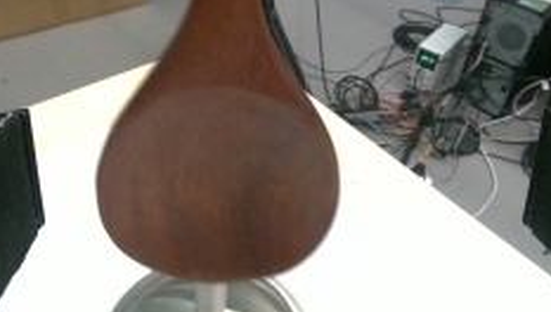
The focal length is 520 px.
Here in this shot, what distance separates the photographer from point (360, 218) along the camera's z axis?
1.505 feet

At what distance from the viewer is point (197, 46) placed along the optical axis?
0.381 feet

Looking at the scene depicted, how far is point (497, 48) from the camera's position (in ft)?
5.01

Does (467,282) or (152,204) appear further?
(467,282)

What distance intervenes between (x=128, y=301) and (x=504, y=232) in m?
1.17

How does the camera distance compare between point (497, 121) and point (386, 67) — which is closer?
point (497, 121)

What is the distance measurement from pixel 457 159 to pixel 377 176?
1.10 metres

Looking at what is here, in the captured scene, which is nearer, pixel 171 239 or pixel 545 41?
pixel 171 239

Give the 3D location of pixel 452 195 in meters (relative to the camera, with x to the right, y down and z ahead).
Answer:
(0.460, 0.098, 1.411)

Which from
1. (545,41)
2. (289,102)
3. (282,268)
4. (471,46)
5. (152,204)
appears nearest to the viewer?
(289,102)

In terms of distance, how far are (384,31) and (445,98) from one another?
1.611ft

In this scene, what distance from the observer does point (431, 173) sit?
146.3 cm

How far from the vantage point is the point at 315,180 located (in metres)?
0.15

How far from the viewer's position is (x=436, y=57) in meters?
1.60

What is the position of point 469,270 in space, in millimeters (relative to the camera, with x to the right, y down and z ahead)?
(151, 89, 431)

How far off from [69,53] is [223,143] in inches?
67.96

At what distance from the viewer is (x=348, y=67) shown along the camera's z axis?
70.90 inches

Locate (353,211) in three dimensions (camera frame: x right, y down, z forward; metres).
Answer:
(0.067, 0.047, 0.464)

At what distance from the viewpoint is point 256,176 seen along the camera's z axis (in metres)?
0.15

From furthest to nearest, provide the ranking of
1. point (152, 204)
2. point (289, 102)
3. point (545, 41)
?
1. point (545, 41)
2. point (152, 204)
3. point (289, 102)

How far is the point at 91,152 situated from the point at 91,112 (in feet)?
0.23

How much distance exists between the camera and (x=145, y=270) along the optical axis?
39.8cm

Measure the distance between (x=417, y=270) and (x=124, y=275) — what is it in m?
0.23
